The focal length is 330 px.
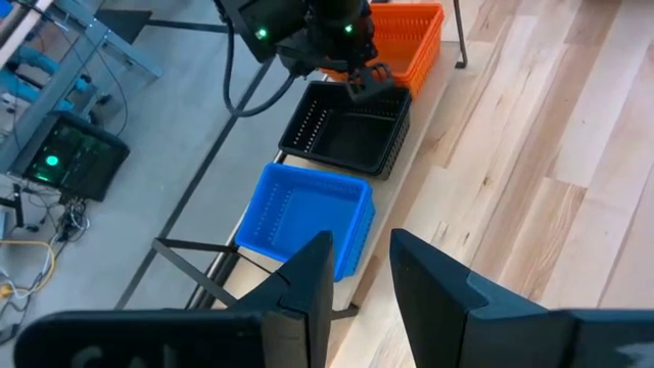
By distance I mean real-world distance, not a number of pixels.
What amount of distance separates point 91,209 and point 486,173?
2.952 meters

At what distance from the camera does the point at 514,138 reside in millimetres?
431

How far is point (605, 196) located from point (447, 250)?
0.180 metres

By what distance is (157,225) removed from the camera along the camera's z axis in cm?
209.6

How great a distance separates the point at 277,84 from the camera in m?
2.068

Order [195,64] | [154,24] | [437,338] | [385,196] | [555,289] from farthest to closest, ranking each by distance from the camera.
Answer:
[154,24], [195,64], [385,196], [555,289], [437,338]

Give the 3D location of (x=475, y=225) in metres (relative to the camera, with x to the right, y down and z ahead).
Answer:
(0.181, 0.048, 0.412)

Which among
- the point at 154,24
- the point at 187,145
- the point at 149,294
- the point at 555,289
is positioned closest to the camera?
the point at 555,289

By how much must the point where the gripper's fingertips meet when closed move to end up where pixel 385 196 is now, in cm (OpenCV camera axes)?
(6.3, -0.6, 32.6)

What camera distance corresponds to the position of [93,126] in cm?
240.8

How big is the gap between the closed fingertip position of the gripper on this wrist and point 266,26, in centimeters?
28.3

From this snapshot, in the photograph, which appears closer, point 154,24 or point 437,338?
point 437,338

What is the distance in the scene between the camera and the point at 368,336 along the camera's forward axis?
0.419 meters

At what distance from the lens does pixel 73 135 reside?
231.4 centimetres

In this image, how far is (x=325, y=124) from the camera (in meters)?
0.505

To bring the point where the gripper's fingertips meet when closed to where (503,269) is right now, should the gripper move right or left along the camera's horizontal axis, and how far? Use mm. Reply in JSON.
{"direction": "right", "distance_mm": 190}

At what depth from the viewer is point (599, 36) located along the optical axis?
0.431 m

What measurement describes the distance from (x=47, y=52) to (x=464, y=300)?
3.387 metres

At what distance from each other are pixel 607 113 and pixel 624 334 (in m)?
0.478

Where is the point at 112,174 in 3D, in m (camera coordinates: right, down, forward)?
(-1.688, -0.100, 2.546)

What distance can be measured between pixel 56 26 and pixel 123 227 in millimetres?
1459

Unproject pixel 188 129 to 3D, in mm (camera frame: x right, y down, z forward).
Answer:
(-1003, -409, 2330)

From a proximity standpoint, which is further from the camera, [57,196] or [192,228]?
[57,196]

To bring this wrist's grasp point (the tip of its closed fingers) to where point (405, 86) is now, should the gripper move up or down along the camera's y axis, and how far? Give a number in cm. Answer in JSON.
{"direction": "up", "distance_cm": 14.5}

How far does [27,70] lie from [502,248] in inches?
121.90

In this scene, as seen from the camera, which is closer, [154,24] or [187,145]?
[187,145]

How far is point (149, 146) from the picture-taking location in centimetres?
249.0
